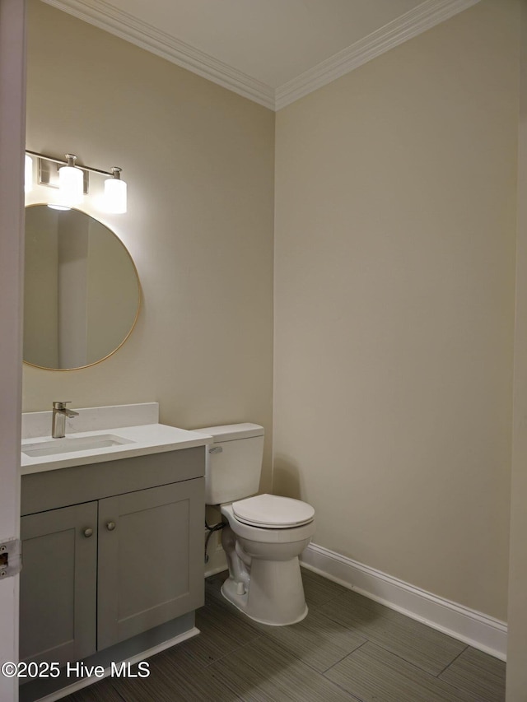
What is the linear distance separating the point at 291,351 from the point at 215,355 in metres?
0.49

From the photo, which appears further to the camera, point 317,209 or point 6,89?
point 317,209

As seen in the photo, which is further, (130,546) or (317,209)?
(317,209)

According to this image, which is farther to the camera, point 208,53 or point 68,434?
point 208,53

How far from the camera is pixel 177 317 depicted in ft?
8.37

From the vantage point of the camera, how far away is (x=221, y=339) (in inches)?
109

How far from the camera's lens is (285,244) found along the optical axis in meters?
2.98

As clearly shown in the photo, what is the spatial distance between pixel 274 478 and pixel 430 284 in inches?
61.2

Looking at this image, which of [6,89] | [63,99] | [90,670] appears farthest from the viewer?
[63,99]

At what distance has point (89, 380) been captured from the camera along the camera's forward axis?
7.27ft

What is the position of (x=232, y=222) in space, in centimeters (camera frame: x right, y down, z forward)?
(-18, -75, 280)

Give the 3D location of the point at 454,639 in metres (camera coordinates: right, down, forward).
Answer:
(0.83, 1.26, 2.10)

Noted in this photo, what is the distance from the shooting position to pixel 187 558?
2.03 m

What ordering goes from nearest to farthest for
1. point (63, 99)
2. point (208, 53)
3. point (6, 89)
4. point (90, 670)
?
point (6, 89), point (90, 670), point (63, 99), point (208, 53)

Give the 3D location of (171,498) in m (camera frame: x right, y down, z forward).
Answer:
(-0.38, 0.61, 1.98)

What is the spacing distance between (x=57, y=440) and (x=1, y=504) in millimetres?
1283

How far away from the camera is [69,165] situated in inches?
82.4

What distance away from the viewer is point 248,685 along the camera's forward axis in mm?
1812

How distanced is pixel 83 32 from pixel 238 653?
2806 millimetres

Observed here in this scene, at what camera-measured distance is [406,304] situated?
2.34 metres

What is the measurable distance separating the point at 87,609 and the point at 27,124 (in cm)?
194

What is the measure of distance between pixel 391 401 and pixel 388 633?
3.43 ft

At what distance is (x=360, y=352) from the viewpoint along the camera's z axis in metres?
2.55
